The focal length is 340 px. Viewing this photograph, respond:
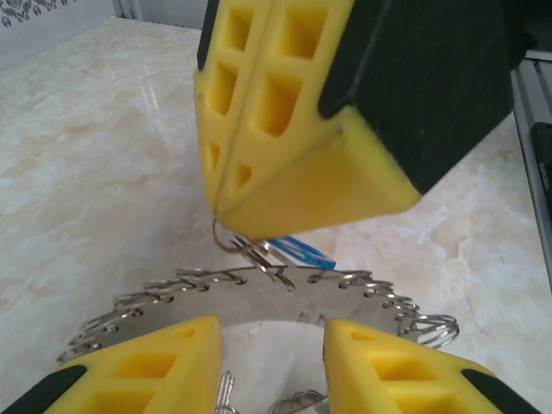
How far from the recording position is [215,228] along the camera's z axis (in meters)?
0.286

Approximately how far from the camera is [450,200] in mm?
315

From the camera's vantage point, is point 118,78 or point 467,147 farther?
point 118,78

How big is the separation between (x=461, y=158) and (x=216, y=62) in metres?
0.057

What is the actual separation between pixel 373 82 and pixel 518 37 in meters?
0.051

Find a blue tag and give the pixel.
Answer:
(302,253)

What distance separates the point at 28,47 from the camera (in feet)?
1.843

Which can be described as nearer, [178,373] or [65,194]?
[178,373]

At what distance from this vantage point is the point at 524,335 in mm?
227

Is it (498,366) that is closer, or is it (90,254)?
(498,366)

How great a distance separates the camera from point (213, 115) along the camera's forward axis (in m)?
0.074

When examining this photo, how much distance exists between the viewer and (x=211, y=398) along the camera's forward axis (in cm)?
8.4

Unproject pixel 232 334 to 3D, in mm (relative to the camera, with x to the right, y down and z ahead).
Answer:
(-26, 84, 229)

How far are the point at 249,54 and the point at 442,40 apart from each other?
0.109 ft

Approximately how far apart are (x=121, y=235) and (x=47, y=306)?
7.4cm

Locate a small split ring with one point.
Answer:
(228, 243)

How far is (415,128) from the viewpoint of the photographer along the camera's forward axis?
5.8 centimetres

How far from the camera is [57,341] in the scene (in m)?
0.224

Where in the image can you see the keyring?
(260, 297)

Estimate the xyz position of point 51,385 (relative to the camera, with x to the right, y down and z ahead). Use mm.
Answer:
(-38, 31, 59)
